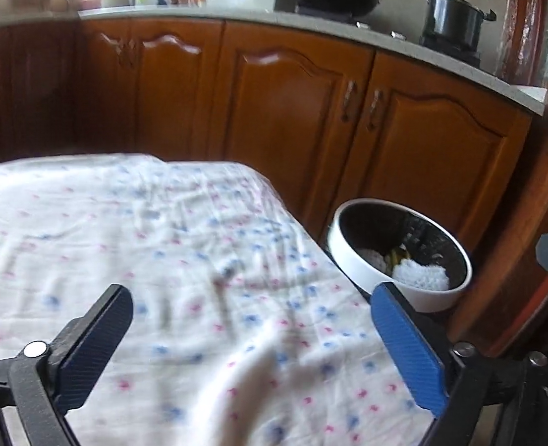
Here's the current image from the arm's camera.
Is the spot at pixel (2, 247) more remote from the camera than the spot at pixel (497, 308)?
A: No
B: Yes
=> A: No
How do the spot at pixel (229, 229) and the spot at pixel (309, 168) compare, which is closer to the camera?
A: the spot at pixel (229, 229)
B: the spot at pixel (309, 168)
=> A: the spot at pixel (229, 229)
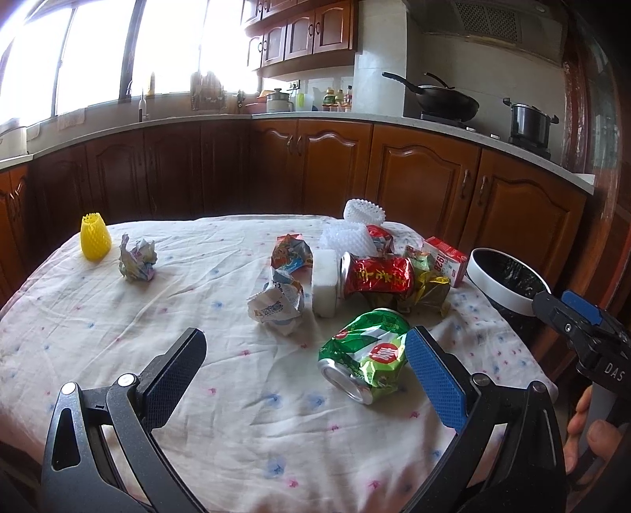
Is the spot at pixel (366, 196) more remote from the camera than the spot at pixel (245, 369)?
A: Yes
B: No
=> A: Yes
How do the spot at pixel (184, 368) and the spot at pixel (440, 335) compare, which is closer to the camera?
A: the spot at pixel (440, 335)
B: the spot at pixel (184, 368)
=> B: the spot at pixel (184, 368)
